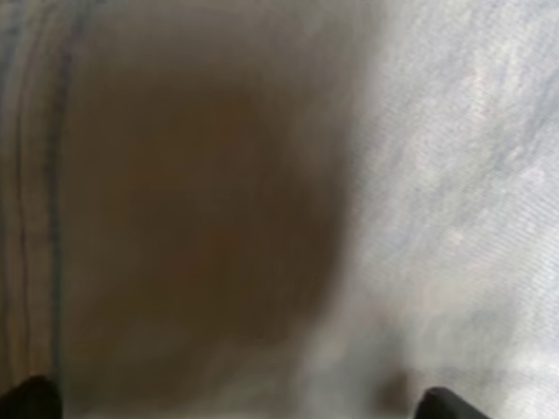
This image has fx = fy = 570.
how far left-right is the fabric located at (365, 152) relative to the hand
Right by 2.2 centimeters
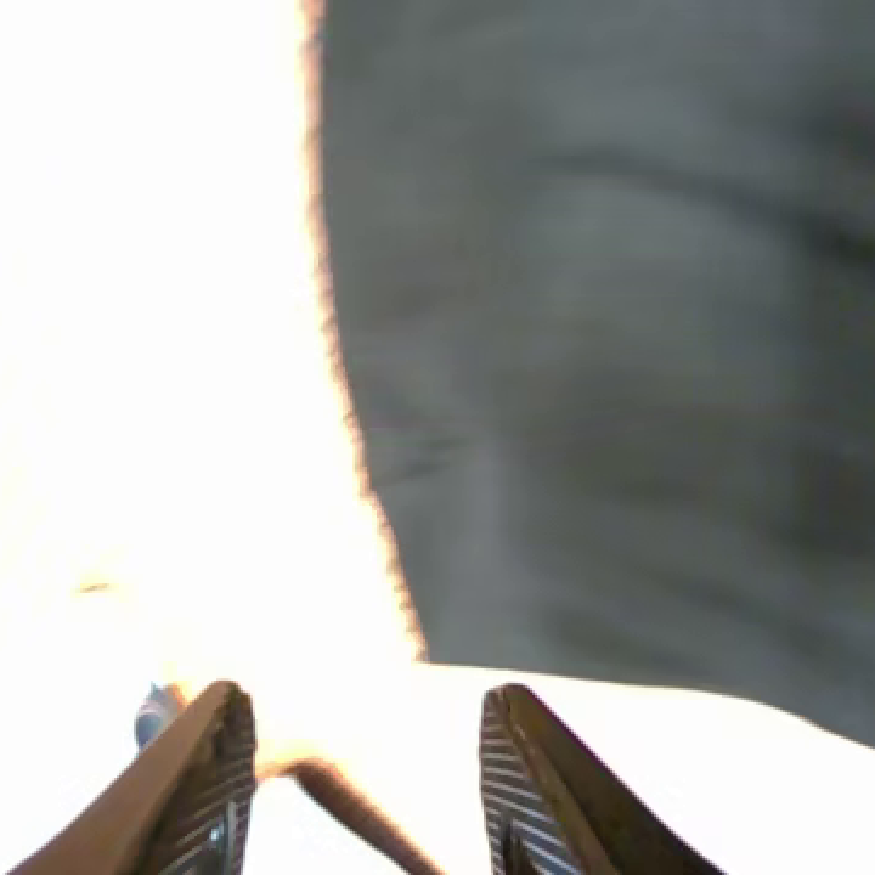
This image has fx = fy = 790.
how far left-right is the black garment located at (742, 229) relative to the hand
Right by 7.5 centimeters
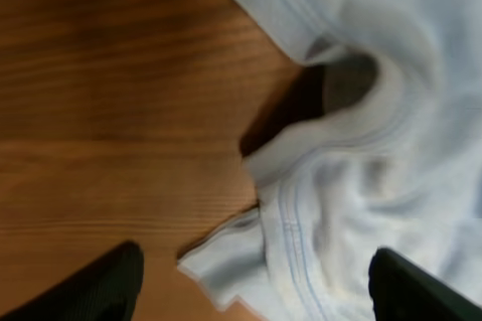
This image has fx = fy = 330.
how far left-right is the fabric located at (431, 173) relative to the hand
Right by 9.4 centimeters
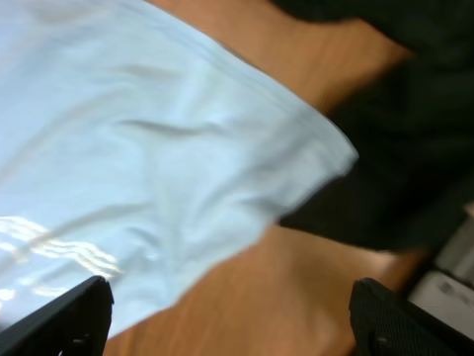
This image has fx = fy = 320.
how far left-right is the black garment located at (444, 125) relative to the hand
Right by 17.1 centimeters
